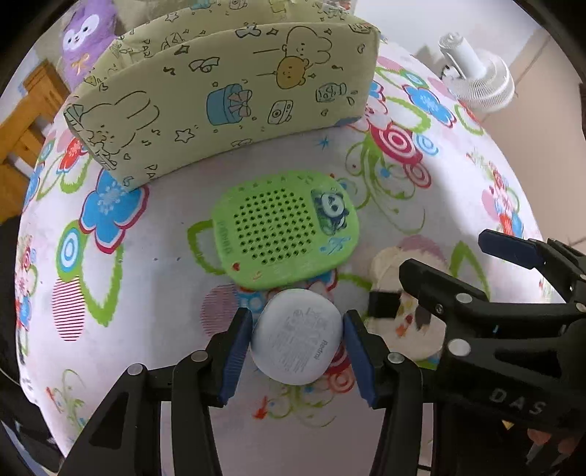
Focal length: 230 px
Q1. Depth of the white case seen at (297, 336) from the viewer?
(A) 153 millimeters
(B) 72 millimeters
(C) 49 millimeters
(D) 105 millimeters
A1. D

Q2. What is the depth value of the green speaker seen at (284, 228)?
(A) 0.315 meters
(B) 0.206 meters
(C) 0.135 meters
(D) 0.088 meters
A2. C

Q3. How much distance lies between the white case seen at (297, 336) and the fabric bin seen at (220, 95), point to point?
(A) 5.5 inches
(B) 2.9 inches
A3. A

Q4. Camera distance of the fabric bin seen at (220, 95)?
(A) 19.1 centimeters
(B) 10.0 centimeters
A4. B

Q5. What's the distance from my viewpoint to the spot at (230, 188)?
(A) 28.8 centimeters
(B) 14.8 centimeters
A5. B

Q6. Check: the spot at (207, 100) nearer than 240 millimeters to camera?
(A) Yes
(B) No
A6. A

